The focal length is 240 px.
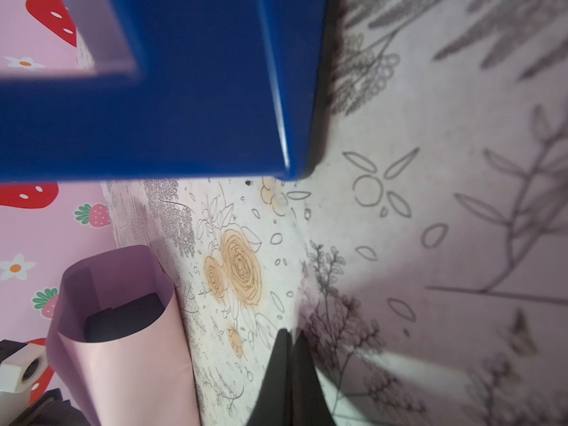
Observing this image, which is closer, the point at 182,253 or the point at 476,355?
the point at 476,355

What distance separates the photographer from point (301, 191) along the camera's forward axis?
0.080 m

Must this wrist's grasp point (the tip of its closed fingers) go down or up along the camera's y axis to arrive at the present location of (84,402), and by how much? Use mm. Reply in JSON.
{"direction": "down", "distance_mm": 98}

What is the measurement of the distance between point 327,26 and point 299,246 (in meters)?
0.062

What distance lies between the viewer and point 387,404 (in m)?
0.071

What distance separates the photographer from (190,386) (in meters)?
0.261

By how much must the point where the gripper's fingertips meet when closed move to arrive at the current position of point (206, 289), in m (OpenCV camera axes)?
(-0.058, 0.003, 0.079)

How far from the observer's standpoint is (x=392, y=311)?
0.063 metres

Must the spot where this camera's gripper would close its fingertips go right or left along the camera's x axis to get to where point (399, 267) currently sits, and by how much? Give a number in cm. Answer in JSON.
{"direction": "right", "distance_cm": 2.7}

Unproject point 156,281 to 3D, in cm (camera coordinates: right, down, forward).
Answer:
(-16.3, 8.2, 31.4)

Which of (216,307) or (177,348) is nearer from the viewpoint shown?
(216,307)

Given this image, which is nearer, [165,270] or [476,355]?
[476,355]

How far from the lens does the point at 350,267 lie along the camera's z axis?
0.071 m

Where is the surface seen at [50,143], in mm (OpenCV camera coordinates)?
(-35, -10, 36)

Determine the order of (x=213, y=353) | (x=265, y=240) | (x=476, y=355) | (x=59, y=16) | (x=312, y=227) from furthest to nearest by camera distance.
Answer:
(x=59, y=16) > (x=213, y=353) > (x=265, y=240) > (x=312, y=227) > (x=476, y=355)

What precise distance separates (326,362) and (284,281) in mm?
31

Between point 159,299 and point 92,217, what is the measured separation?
0.566 m

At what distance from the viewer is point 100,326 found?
0.283 metres

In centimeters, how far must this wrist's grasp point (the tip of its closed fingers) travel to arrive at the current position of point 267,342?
2.9

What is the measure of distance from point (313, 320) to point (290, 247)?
0.027 metres

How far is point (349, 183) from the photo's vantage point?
6.4 cm

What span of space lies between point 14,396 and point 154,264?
17.4cm

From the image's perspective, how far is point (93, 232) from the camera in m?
0.717

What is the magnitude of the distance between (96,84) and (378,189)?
0.189ft

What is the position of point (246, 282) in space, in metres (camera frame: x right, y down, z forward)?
(-0.019, 0.033, 0.124)

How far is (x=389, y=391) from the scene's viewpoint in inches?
2.73

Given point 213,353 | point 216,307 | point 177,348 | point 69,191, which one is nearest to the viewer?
point 216,307
